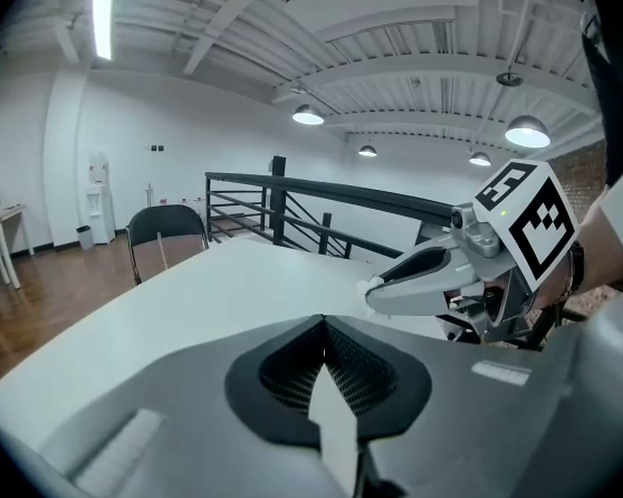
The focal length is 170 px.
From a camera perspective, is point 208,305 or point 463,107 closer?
point 208,305

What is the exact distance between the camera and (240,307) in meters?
0.28

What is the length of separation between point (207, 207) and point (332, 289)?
2246 mm

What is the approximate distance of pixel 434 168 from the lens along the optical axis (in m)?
3.84

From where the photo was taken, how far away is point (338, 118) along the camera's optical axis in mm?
3773

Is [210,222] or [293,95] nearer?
[210,222]

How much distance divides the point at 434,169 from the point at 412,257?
5515 millimetres

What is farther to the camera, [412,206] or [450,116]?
[450,116]

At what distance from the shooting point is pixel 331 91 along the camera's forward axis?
2.64 m

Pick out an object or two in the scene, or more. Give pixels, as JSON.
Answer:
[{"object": "dark chair", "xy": [166, 232]}]

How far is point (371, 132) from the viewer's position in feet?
15.24

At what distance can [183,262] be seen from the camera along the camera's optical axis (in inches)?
15.11

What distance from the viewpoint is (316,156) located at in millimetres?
4582

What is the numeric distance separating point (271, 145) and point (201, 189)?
1.84m

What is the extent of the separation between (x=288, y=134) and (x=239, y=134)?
1275 mm

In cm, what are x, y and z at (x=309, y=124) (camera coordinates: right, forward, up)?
(-9.7, 393.5, 336.5)

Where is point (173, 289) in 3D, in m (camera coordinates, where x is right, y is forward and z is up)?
(-0.275, 0.289, -0.084)

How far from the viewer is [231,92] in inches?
93.82
